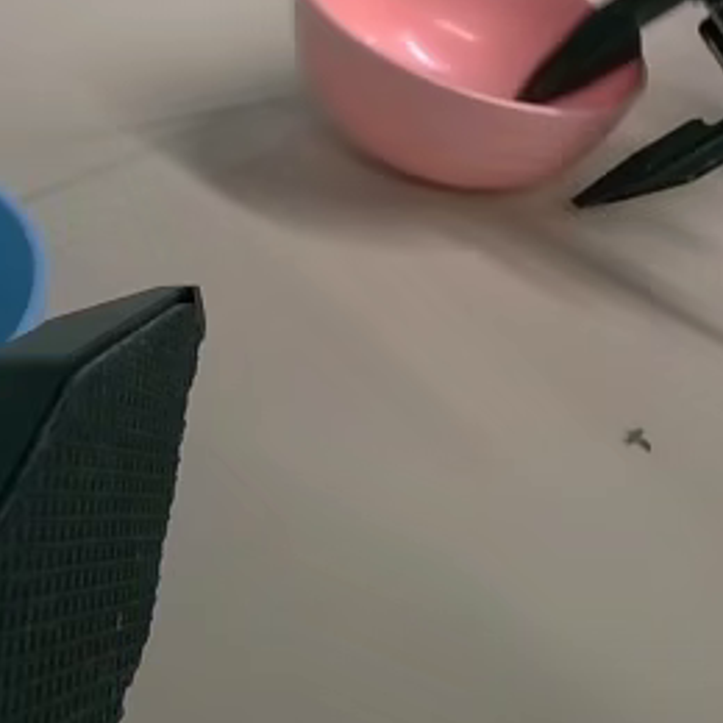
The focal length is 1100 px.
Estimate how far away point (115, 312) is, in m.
0.092
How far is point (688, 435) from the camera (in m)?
0.299
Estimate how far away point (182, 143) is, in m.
0.399
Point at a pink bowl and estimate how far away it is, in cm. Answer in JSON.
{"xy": [426, 26], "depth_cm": 43.3}
